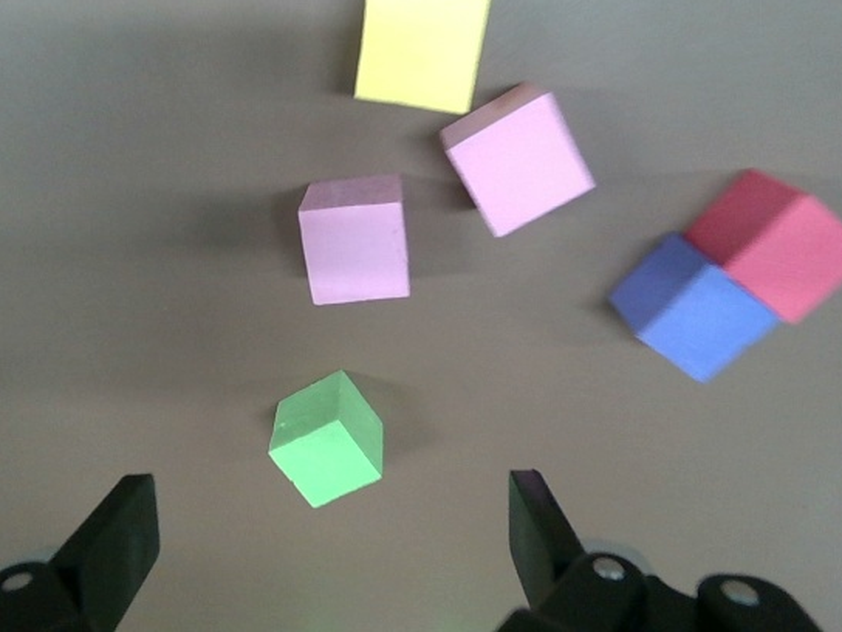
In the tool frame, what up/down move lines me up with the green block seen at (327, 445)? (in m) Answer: Down 0.096 m.
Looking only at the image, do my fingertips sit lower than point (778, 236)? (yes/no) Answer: Yes.
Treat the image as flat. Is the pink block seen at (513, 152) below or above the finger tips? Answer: Above.
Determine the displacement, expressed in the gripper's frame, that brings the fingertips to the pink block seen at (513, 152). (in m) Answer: Right 0.088 m, up 0.100 m and forward 0.174 m.
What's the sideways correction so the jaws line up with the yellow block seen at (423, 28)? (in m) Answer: Right 0.037 m.
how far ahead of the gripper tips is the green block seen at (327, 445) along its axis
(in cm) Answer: 24.3 cm.
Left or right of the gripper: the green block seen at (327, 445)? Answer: Left.
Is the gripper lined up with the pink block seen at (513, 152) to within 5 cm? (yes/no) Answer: No.
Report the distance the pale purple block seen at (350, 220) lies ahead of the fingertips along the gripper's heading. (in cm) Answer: 19.5 cm.
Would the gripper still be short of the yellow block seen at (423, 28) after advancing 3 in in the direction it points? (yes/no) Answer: Yes.
